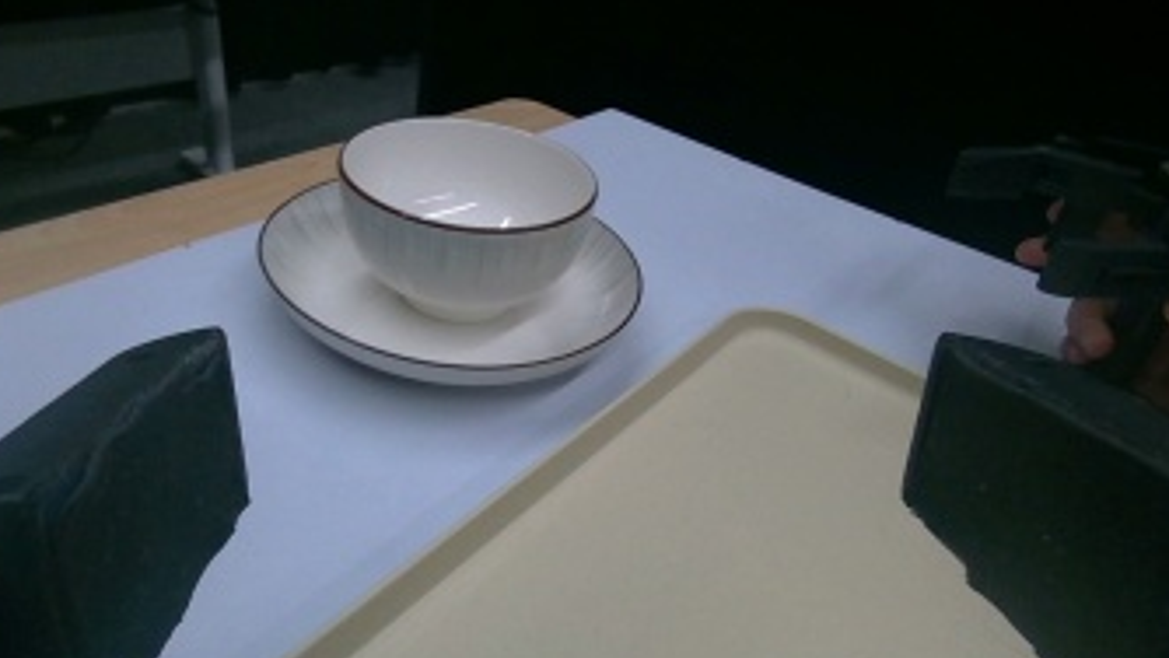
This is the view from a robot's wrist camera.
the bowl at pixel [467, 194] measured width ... 4.0 inches
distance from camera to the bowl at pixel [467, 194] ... 15.1 inches
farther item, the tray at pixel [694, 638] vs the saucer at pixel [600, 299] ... the saucer
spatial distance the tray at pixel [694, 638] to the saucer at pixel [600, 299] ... 7.1 inches
